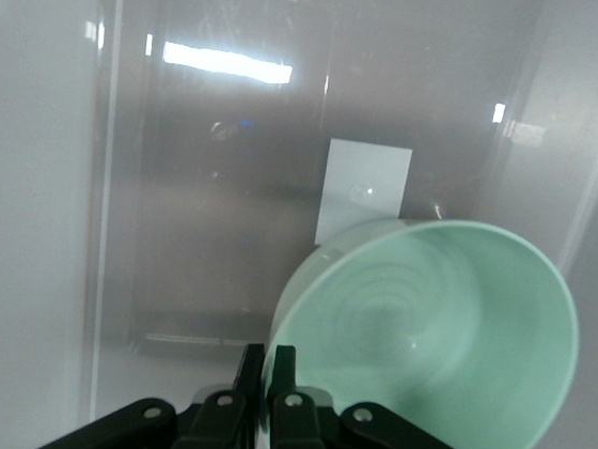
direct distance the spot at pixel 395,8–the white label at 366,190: 7 cm
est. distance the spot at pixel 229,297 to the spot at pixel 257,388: 6 cm
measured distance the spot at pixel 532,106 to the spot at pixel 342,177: 9 cm
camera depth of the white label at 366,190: 18 cm
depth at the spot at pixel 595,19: 17 cm
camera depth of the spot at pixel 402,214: 18 cm
